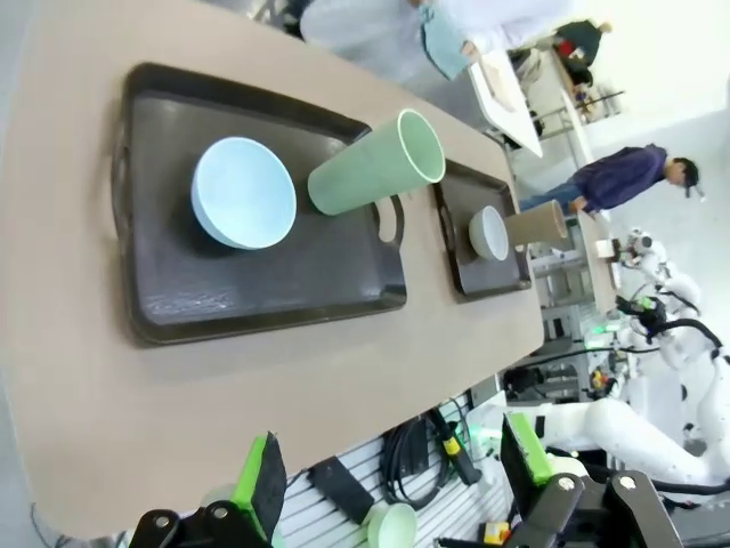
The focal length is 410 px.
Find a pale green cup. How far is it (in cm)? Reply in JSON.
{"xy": [396, 159], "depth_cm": 44.2}
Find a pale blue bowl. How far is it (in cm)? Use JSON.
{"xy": [244, 196], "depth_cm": 42.5}
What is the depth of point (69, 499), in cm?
25.2
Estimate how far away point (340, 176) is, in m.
0.498
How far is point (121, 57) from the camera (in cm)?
35.3
